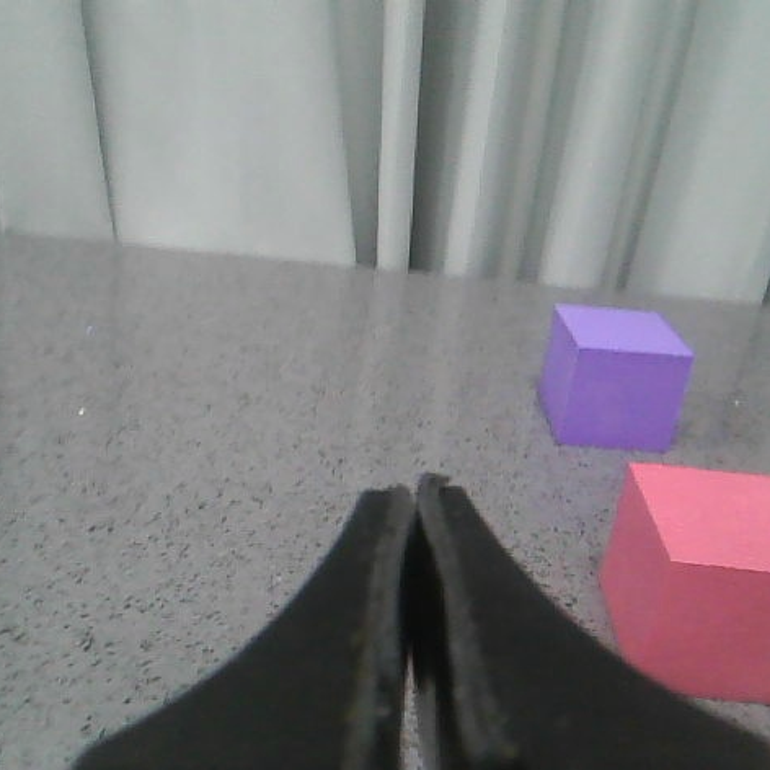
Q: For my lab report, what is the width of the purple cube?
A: Somewhere near 7.9 centimeters.
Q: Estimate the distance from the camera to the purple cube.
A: Its depth is about 41.4 centimeters.
